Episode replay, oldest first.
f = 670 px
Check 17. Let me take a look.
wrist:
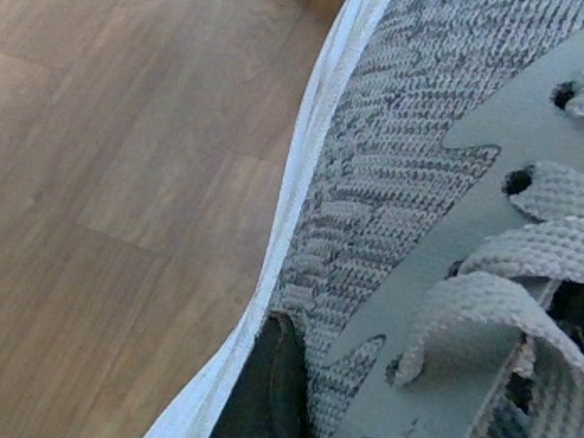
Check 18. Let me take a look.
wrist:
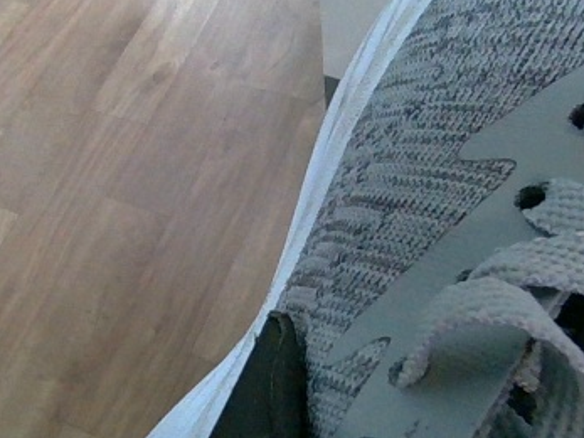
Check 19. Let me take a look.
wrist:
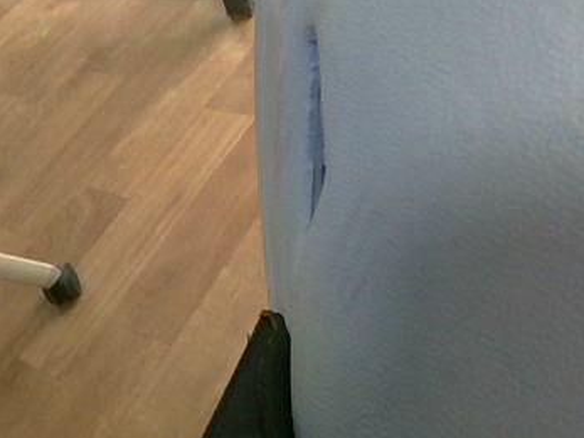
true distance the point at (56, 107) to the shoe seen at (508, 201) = 52.8 inches.
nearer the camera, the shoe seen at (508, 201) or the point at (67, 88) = The shoe seen at (508, 201).
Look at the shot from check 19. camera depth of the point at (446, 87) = 2.4 inches.
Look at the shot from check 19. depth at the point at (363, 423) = 2.7 inches.
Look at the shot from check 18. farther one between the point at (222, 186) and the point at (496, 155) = The point at (222, 186).
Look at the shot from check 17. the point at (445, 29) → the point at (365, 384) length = 2.1 inches.
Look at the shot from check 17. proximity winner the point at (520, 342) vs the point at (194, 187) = The point at (520, 342).
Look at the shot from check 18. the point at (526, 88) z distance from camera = 3.7 inches.
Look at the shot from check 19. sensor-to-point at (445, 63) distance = 2.5 inches.
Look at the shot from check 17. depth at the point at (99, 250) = 25.6 inches.
